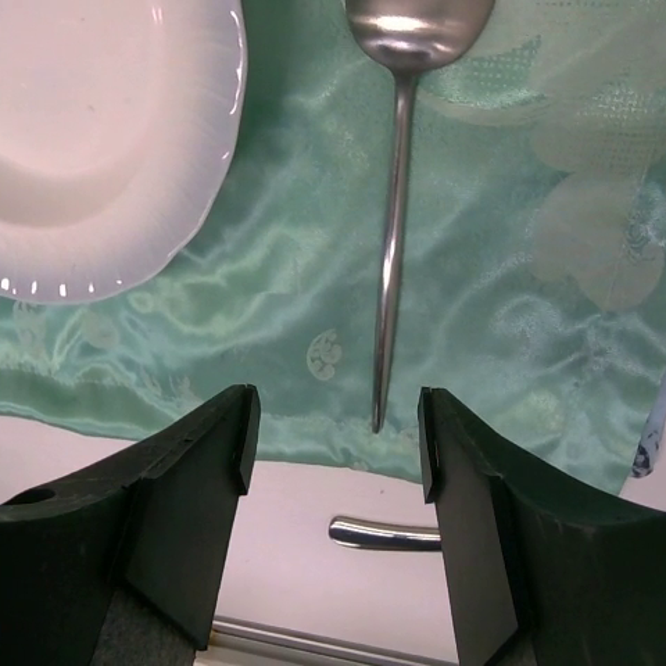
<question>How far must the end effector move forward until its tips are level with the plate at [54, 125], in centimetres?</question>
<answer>12.7cm</answer>
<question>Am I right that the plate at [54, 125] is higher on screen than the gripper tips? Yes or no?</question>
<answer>yes</answer>
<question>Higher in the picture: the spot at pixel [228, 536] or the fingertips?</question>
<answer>the fingertips</answer>
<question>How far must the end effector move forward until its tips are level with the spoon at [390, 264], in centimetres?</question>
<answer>8.5cm</answer>
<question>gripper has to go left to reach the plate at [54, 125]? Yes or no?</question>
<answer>yes</answer>
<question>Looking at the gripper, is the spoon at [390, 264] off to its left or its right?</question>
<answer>right</answer>
